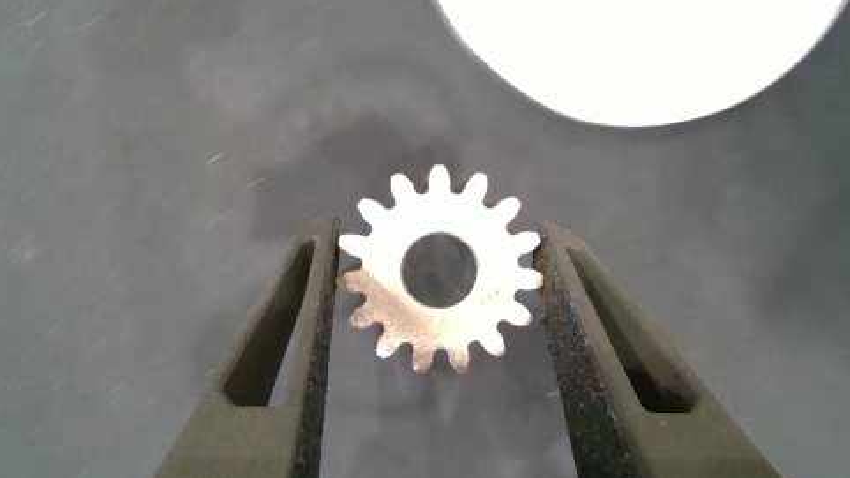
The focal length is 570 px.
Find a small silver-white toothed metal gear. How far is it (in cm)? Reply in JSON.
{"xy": [432, 212], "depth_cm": 11.2}
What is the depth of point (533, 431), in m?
0.193
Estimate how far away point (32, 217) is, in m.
0.163
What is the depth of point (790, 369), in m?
0.201
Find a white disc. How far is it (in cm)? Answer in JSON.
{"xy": [641, 46], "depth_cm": 16.9}
